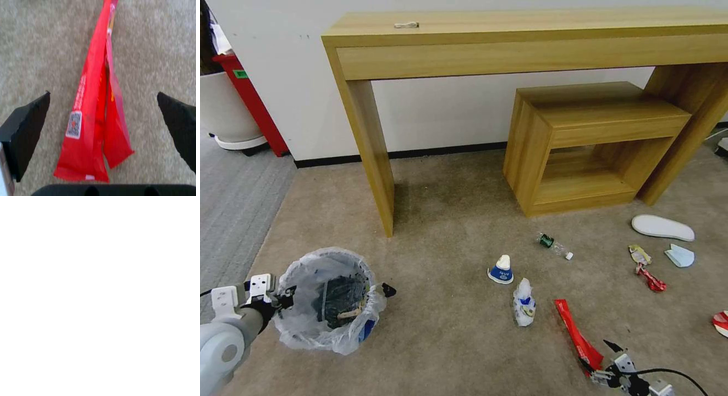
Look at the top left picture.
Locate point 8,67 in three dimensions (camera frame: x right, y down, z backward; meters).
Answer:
(-0.123, -0.032, -0.177)

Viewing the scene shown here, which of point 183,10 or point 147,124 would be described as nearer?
point 147,124

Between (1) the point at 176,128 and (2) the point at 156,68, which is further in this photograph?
(2) the point at 156,68

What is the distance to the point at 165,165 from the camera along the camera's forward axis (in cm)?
16.9

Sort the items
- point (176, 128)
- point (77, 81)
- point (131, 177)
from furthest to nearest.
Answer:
point (77, 81) → point (131, 177) → point (176, 128)

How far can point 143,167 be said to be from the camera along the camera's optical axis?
0.16 metres

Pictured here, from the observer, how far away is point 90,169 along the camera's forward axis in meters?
0.14

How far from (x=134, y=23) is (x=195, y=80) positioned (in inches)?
5.09

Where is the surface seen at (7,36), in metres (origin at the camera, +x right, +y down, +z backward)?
(-0.136, -0.069, -0.192)

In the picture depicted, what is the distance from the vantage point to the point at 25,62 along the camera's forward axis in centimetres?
18.4

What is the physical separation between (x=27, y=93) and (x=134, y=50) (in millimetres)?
172

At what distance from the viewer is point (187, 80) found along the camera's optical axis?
222 mm

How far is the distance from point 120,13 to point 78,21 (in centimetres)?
8.5

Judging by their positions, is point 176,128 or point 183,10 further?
point 183,10

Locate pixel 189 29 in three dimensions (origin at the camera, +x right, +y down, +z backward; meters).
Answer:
(0.184, -0.104, -0.270)

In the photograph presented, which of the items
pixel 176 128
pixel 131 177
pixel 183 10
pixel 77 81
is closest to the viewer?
pixel 176 128

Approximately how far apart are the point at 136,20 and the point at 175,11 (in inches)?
3.97

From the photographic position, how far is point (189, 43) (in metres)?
0.26

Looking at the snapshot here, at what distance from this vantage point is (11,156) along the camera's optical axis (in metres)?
0.07

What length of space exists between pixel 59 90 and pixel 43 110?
0.230ft

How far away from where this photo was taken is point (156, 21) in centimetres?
26.2

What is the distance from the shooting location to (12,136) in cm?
7.1
